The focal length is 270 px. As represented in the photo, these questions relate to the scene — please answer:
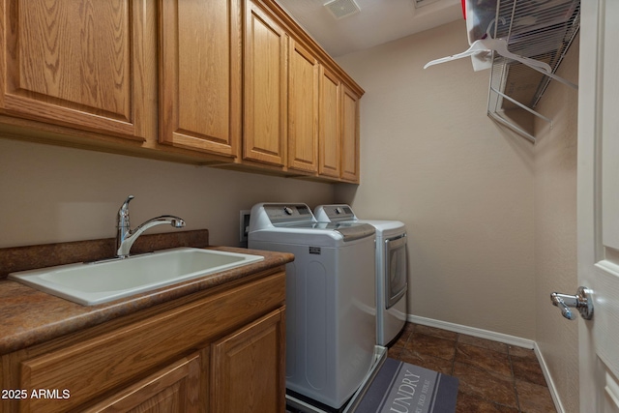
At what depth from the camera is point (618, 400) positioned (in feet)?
1.46

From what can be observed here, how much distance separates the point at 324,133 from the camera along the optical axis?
6.87ft

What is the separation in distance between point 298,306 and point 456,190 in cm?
171

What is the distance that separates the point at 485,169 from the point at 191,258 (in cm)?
228

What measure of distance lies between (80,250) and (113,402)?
689 millimetres

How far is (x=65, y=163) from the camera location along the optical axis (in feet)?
3.42

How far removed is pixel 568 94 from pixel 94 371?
6.75ft

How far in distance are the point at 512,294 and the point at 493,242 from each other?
423mm

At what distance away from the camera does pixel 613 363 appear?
45 centimetres

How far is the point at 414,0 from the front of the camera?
82.5 inches

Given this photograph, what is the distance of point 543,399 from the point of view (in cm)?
151

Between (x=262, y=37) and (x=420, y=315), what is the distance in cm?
254

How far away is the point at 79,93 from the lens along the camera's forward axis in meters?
0.83

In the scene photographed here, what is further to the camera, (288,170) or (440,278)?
(440,278)

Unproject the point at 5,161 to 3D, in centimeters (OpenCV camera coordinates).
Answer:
(-104, -16, 91)

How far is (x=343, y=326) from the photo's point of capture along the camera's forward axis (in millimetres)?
1419

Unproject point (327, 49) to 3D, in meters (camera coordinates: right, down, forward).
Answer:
(0.19, -1.63, 2.78)

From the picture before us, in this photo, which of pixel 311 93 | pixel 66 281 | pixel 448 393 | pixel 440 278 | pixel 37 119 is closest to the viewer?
pixel 37 119

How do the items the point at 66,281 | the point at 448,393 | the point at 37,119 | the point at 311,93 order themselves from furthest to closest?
the point at 311,93 > the point at 448,393 > the point at 66,281 > the point at 37,119

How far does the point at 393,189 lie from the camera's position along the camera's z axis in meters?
2.59

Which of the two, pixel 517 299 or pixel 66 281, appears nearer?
pixel 66 281

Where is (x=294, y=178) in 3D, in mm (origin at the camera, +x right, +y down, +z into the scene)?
(-128, -239, 2281)

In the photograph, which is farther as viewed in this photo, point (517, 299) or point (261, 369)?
point (517, 299)
